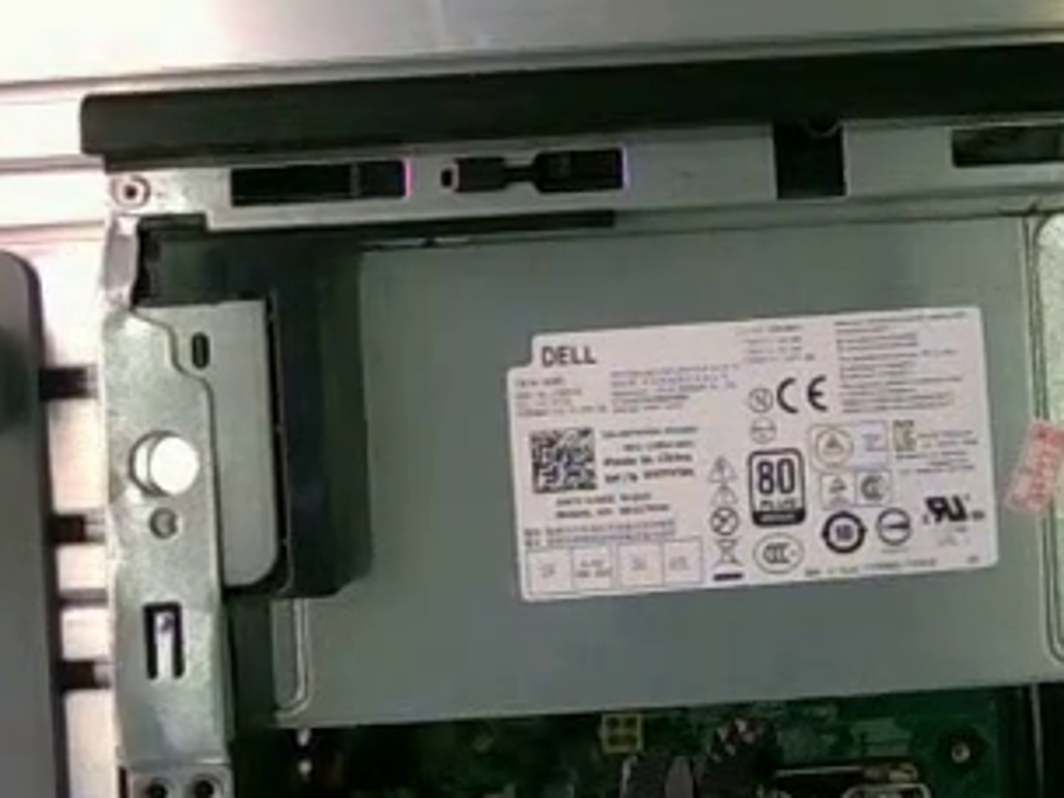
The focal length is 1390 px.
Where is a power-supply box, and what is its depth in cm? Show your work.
Pixel: (680, 533)
Endpoints: (660, 231), (686, 703)
Size in the image = √((686 − 660)² + (703 − 231)²) = 473 px
True size ≈ 7.5 cm
Distance from the camera = focal length × true size ÷ size in the image = 1390 × 7.5 ÷ 473 = 22.0 cm
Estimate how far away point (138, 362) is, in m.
0.207
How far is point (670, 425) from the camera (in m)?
0.222
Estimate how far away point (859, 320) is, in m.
0.223
